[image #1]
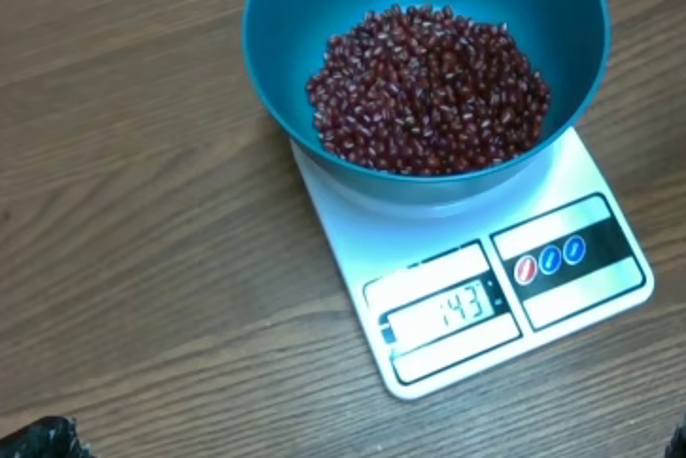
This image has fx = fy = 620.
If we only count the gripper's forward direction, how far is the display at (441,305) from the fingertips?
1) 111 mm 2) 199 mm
2
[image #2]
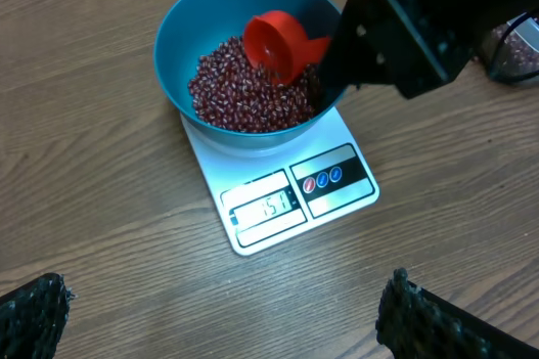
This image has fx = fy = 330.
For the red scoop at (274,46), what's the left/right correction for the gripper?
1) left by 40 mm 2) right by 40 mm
2
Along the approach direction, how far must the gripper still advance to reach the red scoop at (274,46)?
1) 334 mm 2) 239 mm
2
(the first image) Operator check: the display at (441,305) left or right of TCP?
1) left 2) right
2
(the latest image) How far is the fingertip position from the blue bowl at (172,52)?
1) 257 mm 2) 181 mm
1
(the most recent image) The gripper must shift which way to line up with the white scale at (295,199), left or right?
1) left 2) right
2
